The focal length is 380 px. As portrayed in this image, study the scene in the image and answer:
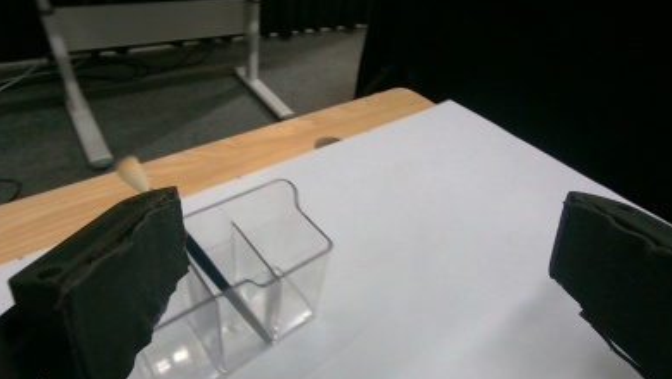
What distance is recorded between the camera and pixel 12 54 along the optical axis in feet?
5.341

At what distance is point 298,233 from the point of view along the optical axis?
0.868ft

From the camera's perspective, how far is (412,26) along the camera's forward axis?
4.616 feet

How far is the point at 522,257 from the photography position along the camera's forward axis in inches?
15.13

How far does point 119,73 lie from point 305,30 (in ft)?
3.909

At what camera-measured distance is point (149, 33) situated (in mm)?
1455

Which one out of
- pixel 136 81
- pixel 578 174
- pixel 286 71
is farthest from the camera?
pixel 286 71

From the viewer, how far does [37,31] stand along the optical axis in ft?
5.353

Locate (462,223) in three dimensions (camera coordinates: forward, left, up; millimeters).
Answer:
(408, -138, -37)

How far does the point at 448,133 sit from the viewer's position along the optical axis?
0.548 m

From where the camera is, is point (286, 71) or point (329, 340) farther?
point (286, 71)

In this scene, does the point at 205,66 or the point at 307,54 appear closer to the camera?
the point at 205,66

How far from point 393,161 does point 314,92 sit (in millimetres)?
1491

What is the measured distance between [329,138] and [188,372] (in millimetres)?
365

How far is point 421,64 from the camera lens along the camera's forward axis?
1.539 m

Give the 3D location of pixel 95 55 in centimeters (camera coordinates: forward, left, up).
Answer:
(176.8, 115.1, 64.0)

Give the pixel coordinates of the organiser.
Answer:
(264, 259)

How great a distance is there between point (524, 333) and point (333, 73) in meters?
1.940
